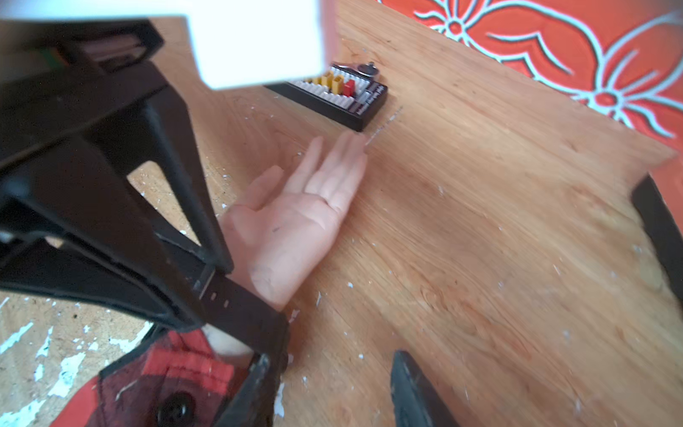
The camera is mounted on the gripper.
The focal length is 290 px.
**Question:** How far back from the lens is the surface at 109,247?
[A] 48 millimeters [B] 81 millimeters [C] 139 millimeters [D] 236 millimeters
**Answer:** [B] 81 millimeters

**Question:** Report the point-to-point distance between the surface at 6,312 and the surface at 116,388.
[A] 43 millimeters [B] 83 millimeters [C] 159 millimeters
**Answer:** [C] 159 millimeters

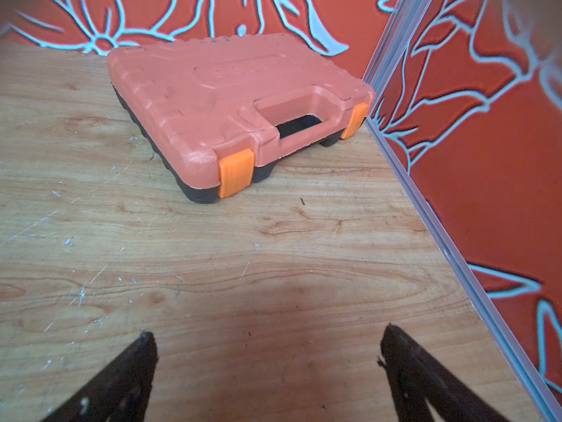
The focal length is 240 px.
**Question:** How far back from the lens is the surface at 17,221?
[A] 324 millimeters [B] 167 millimeters
**Answer:** [B] 167 millimeters

**Question:** Report the point-to-point distance between the surface at 535,69 and the surface at 52,248.
[A] 215 millimeters [B] 449 millimeters
**Answer:** [B] 449 millimeters

